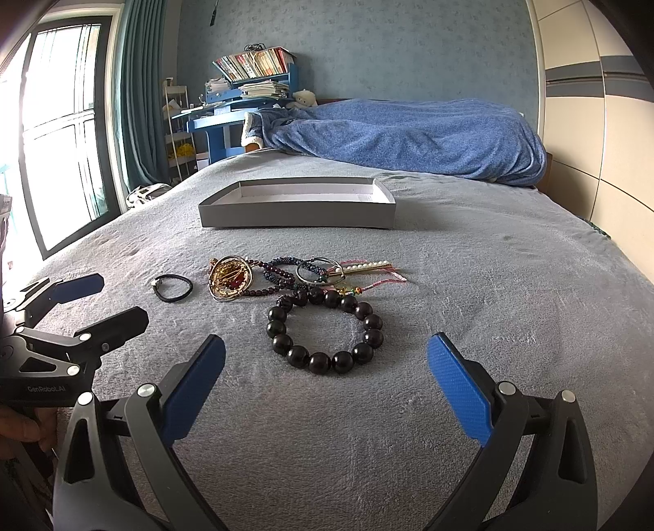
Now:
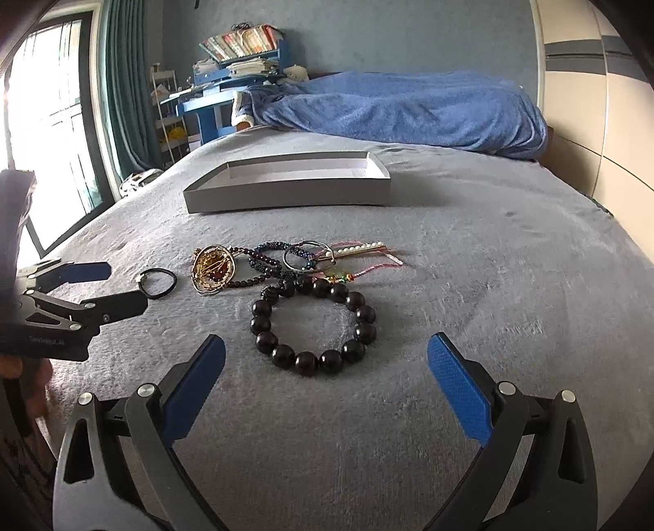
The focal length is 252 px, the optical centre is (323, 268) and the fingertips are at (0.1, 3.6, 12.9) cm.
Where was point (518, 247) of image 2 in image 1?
[514, 267]
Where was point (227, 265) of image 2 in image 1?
[244, 275]
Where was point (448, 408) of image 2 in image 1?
[449, 407]
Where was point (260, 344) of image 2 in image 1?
[277, 346]
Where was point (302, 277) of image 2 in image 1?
[314, 289]
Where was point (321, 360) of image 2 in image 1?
[333, 360]
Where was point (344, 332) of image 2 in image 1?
[354, 338]
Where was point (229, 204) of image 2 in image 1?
[242, 221]
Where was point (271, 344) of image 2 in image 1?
[286, 345]
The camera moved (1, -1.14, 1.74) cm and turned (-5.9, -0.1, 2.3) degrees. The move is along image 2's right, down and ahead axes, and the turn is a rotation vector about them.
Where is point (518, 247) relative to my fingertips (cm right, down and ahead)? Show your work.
Same point in image 1: (514, 267)
Lens distortion: too large to triangulate
Depth by eye ≈ 23.5 cm
Right of the camera ≈ 23.4 cm
Down from the camera ≈ -2.5 cm
Offset = (right, down, depth) - fingertips = (23.4, -2.5, 23.5) - (0.1, 3.6, 12.9) = (23.3, -6.1, 10.6) cm
Is that point where the fingertips would close? no
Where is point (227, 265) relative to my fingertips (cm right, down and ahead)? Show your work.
Same point in image 1: (244, 275)
Lens distortion: too large to triangulate
Depth by eye ≈ 21.5 cm
Right of the camera ≈ -8.6 cm
Down from the camera ≈ -0.3 cm
Offset = (right, down, depth) - fingertips = (-8.6, -0.3, 21.5) - (0.1, 3.6, 12.9) = (-8.7, -3.9, 8.6) cm
Is that point where the fingertips would close? no
